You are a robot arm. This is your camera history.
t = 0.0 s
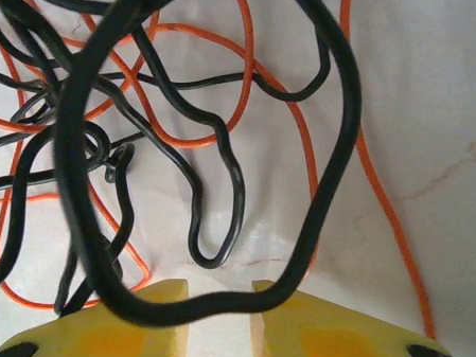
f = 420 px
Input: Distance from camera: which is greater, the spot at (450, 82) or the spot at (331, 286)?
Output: I'd go with the spot at (331, 286).
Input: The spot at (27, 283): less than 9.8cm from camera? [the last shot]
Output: No.
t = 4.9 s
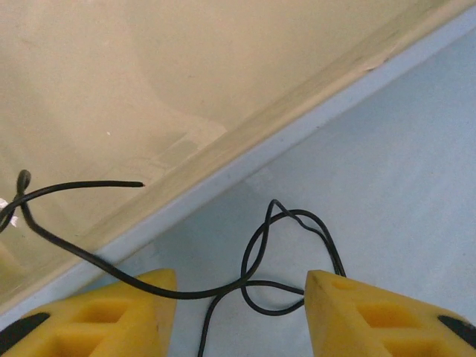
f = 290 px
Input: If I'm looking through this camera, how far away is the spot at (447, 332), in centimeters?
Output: About 5.8cm from the camera.
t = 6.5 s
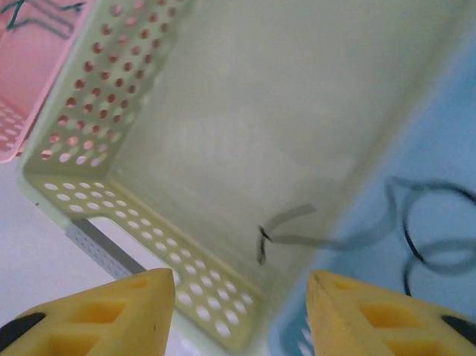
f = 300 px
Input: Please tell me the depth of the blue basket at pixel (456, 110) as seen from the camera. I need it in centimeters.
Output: The camera is 19.5cm from the blue basket at pixel (456, 110).
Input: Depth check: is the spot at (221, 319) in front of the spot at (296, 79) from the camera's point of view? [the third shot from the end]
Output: No.
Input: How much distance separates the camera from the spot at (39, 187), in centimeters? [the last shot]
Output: It's about 21.1cm away.
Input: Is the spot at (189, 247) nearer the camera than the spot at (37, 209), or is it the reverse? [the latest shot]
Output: It's the spot at (189, 247).
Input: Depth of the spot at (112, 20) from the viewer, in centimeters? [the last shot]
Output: Roughly 20.7cm.
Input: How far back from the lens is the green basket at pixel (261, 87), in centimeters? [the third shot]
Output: Estimated at 24.0cm.
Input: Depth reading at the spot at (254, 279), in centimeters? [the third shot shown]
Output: The depth is 23.5cm.
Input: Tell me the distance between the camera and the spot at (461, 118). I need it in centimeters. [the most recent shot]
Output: Approximately 19.5cm.
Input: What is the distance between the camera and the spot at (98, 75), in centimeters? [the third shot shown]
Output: Approximately 21.9cm.
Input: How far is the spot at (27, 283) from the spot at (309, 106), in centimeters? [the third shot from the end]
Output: They're about 15.4cm apart.
